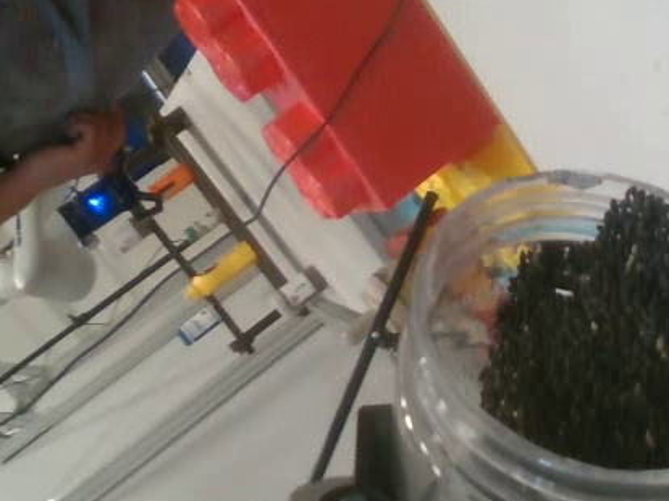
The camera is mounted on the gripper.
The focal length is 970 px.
- Tell me whether the surface at x=165, y=396 is closer to the camera than the surface at x=440, y=425. Write 1 for yes and 0 for no.
- 0
- The surface at x=366, y=425 — depth? Roughly is fine. Spell it out.
- Six inches
- For the surface at x=57, y=25 and the surface at x=616, y=63, whose distance to the camera is larger?
- The surface at x=57, y=25
- Compute the depth of the surface at x=296, y=269 in camera coordinates. Roughly is fine. Spell it out.
- Ninety-seven inches
